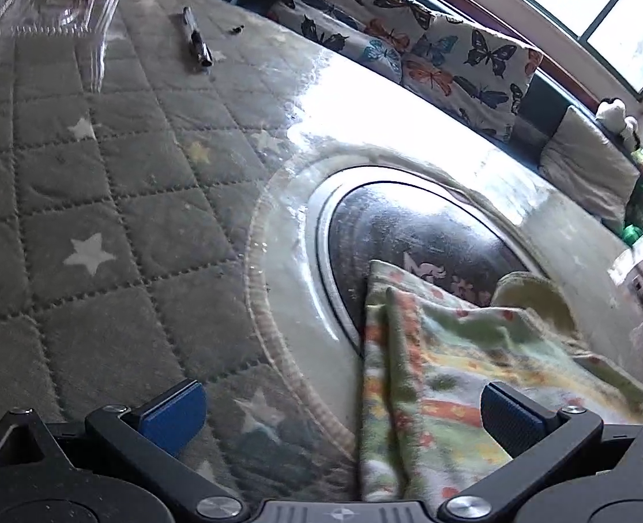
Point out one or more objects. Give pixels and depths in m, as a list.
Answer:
- cloth [457, 383]: 0.209 m

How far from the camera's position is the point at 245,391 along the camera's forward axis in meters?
0.171

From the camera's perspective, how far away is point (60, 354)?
14.2cm

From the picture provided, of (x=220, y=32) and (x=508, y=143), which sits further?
(x=508, y=143)

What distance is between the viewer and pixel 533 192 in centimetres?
51.6

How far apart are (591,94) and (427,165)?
245.3cm

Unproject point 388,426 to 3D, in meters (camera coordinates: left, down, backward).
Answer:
(-0.030, 0.075, -0.183)

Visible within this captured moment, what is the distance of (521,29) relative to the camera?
2.165 meters

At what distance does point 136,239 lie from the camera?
0.195 meters

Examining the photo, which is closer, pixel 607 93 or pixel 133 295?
pixel 133 295

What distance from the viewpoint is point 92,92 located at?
249 millimetres

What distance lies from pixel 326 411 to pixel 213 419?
52 mm

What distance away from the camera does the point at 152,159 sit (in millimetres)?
235

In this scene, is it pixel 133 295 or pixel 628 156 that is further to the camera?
pixel 628 156

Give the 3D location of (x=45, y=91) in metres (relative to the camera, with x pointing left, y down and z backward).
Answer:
(0.187, -0.116, -0.229)

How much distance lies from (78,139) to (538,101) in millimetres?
2090

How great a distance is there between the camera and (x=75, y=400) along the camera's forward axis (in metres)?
0.134

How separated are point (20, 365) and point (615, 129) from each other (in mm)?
2517
